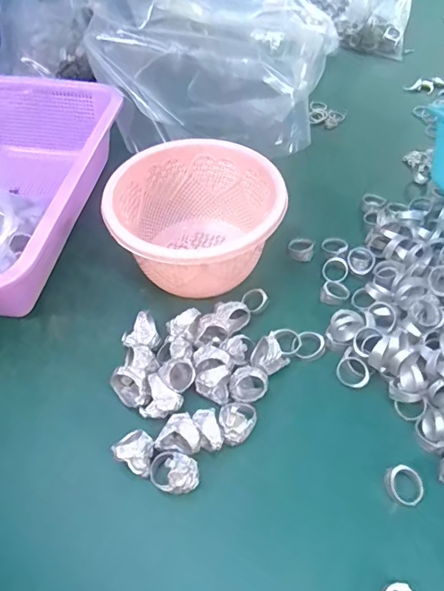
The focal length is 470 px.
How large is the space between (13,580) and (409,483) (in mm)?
268

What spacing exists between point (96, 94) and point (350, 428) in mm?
434

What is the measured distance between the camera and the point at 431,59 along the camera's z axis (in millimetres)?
699

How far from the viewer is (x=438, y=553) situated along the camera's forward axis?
0.977ft

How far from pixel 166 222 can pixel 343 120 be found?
0.290m

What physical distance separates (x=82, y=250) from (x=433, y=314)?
331 mm

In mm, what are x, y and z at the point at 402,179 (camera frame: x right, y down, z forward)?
(202, -130, 529)

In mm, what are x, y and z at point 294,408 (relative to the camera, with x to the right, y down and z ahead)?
(56, 88, 365)

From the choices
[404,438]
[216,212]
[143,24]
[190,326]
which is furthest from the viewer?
[143,24]

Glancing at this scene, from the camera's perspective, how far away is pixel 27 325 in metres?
0.421

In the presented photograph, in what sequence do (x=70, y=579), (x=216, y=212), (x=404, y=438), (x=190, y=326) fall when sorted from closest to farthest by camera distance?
(x=70, y=579), (x=404, y=438), (x=190, y=326), (x=216, y=212)

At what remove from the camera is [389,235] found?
444 mm

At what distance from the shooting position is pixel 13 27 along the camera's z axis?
633mm

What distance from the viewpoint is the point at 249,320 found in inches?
16.15

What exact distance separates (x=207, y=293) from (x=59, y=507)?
0.652 ft

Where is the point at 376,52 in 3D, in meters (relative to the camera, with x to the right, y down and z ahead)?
(0.234, -0.370, 0.718)

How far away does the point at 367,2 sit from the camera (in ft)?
2.377

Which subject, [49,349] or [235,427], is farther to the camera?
[49,349]

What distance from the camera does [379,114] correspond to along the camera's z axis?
0.617 metres

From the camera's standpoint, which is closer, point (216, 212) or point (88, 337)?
point (88, 337)

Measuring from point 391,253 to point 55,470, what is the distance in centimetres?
33.8

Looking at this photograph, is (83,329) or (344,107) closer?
(83,329)

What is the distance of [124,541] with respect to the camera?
31.6 centimetres
